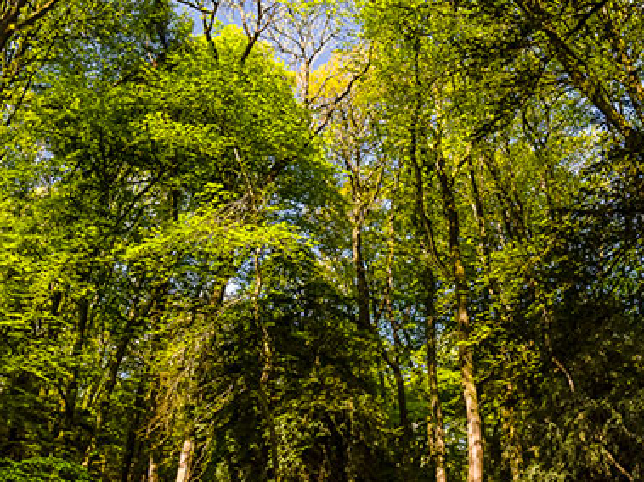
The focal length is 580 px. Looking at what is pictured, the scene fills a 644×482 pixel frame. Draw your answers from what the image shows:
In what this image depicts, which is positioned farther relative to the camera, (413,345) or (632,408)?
(413,345)

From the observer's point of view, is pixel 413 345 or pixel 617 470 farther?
pixel 413 345

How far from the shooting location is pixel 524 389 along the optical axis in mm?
9876

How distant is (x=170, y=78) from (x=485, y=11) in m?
10.3

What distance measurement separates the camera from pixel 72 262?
1128 cm

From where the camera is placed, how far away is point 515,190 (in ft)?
45.9

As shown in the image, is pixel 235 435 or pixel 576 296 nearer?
pixel 576 296

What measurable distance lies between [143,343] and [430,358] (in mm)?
6522

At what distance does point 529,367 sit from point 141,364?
9.95 meters

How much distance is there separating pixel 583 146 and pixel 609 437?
27.3ft

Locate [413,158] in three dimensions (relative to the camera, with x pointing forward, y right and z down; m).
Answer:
(12.49, 1.92, -1.76)

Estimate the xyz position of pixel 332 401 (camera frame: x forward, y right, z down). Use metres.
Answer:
(9.59, 0.14, 2.61)

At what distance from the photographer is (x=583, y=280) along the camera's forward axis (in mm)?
4699

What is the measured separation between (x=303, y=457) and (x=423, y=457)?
20.0ft

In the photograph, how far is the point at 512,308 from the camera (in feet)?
20.2

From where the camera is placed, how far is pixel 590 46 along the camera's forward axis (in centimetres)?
634

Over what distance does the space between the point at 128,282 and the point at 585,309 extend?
1093 cm

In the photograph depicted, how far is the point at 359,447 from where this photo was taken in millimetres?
10045

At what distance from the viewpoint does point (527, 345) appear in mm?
5777

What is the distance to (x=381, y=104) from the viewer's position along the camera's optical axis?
14946 mm

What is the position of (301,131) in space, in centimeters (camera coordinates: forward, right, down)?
(1420, -53, -272)

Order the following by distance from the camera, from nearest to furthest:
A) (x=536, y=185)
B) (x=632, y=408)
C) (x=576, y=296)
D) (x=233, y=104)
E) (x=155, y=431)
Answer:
(x=576, y=296) → (x=632, y=408) → (x=155, y=431) → (x=233, y=104) → (x=536, y=185)

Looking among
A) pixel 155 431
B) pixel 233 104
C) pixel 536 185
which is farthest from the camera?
pixel 536 185
